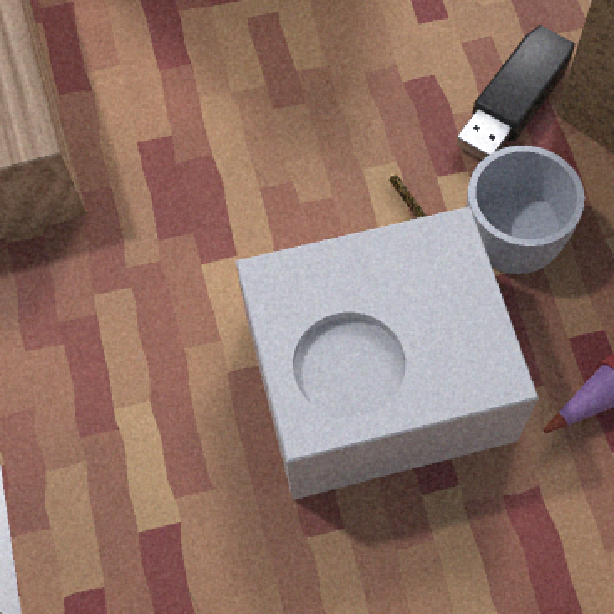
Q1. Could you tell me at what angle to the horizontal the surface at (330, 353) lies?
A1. 0 deg.

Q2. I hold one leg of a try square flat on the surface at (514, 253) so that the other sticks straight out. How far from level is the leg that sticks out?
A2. 2 deg.

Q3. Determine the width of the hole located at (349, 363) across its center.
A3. 2.7 centimetres.

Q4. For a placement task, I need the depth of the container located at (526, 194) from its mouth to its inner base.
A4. 1.9 centimetres.

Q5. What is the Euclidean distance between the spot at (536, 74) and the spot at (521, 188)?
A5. 3.7 centimetres.

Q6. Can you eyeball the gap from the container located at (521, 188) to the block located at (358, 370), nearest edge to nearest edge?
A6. 0.5 centimetres.

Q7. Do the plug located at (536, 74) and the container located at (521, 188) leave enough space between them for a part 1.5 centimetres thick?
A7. No.

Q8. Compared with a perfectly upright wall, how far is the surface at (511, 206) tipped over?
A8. 90 deg.

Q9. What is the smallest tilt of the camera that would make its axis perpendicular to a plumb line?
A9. 65 deg.

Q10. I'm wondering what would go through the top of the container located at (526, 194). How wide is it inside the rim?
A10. 2.8 centimetres.

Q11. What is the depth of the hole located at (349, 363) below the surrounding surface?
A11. 0.4 centimetres.

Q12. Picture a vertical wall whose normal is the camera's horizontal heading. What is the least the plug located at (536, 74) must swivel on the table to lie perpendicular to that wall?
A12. 39 deg.

